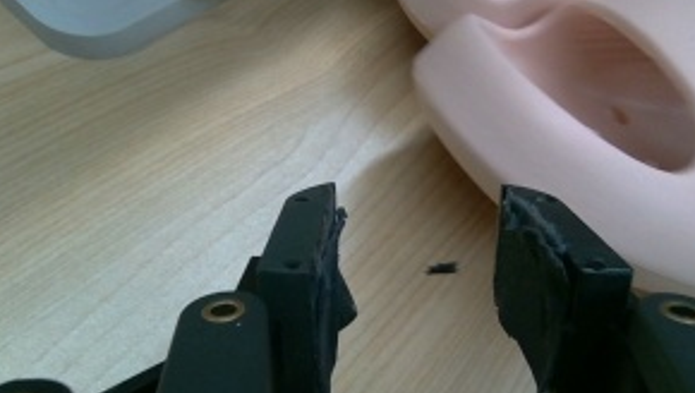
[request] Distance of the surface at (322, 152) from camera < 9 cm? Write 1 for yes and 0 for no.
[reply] 0
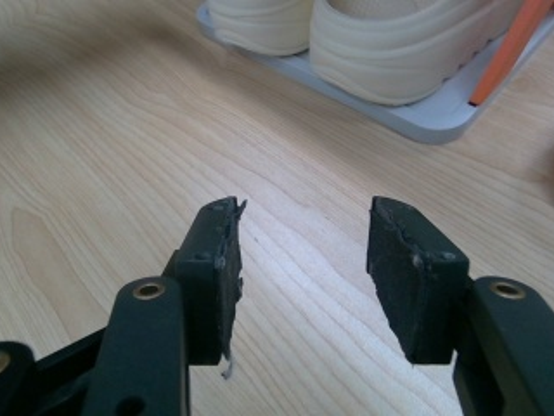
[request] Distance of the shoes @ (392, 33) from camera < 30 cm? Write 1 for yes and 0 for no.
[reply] 1
